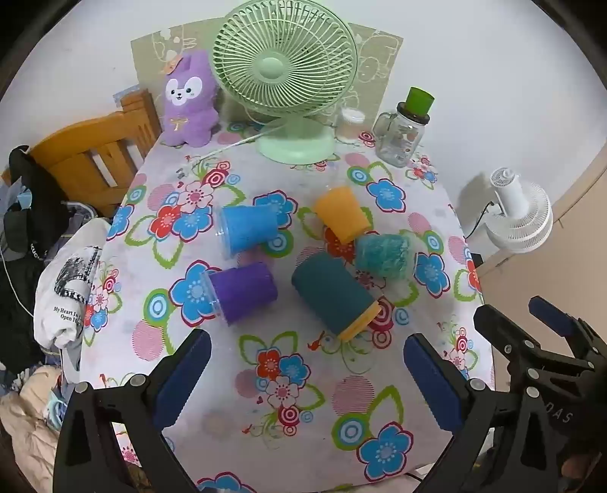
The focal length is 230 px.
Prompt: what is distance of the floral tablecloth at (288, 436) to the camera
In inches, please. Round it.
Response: 9 inches

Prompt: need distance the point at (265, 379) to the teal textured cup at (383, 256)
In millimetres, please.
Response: 223 millimetres

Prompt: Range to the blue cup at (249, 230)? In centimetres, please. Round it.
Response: 30 centimetres

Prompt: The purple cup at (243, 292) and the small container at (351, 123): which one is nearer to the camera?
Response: The purple cup

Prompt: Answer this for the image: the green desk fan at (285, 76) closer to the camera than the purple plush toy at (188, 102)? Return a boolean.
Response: True

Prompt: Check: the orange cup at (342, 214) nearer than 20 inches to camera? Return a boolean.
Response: True

